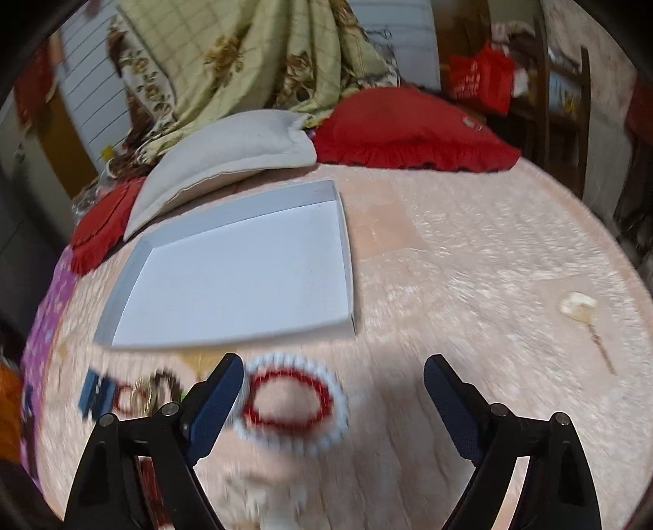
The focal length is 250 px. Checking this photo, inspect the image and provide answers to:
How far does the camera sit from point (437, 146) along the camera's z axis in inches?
13.00

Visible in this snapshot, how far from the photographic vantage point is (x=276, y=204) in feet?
1.072

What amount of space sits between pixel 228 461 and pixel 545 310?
309mm

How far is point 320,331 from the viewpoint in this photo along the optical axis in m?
0.204

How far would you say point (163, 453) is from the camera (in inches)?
1.88

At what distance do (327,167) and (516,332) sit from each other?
35.0 cm

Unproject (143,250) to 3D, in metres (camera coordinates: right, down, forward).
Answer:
(-0.307, -0.065, 0.333)

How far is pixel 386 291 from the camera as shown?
22.4 centimetres

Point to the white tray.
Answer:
(345,245)

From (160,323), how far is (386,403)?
0.853ft

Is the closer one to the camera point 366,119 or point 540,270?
point 540,270

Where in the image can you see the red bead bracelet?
(286, 397)

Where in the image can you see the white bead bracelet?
[340,401]

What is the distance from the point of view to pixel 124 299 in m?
0.281

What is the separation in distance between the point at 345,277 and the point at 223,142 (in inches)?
13.23

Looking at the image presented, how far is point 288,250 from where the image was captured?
0.915 feet

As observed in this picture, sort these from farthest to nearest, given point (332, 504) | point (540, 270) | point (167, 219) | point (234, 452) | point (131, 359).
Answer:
point (167, 219)
point (131, 359)
point (540, 270)
point (234, 452)
point (332, 504)

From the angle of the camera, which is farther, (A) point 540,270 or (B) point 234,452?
(A) point 540,270

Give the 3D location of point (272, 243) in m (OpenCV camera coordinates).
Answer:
(-0.066, -0.055, 0.291)

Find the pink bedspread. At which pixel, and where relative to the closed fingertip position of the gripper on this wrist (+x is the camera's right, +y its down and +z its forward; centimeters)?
(469, 252), offset (14.6, -7.5, 10.4)

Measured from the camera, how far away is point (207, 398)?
0.077 meters
